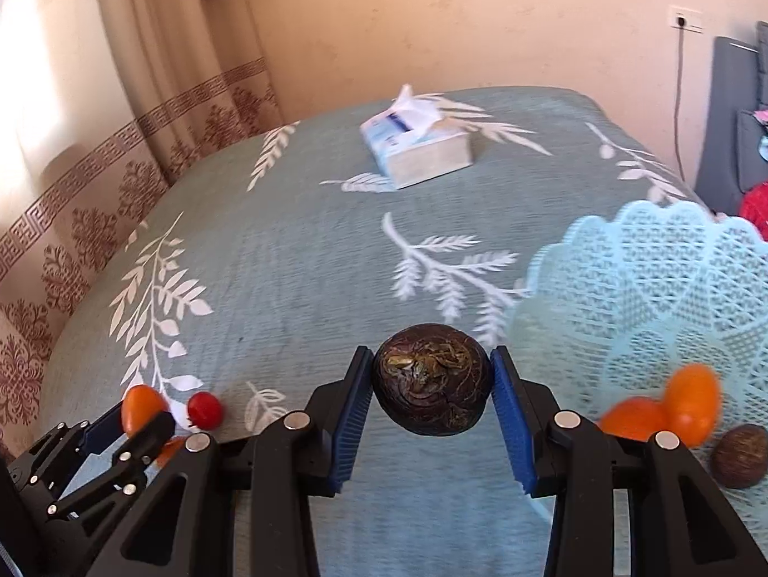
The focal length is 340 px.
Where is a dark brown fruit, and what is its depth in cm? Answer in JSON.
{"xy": [431, 376], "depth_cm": 10.1}
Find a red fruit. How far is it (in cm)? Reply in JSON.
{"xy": [205, 409], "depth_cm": 18.4}
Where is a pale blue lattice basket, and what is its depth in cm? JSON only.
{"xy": [653, 291], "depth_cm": 19.2}
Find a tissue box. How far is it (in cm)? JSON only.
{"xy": [415, 145], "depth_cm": 32.9}
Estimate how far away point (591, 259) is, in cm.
19.3
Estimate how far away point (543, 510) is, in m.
0.132
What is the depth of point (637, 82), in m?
0.946
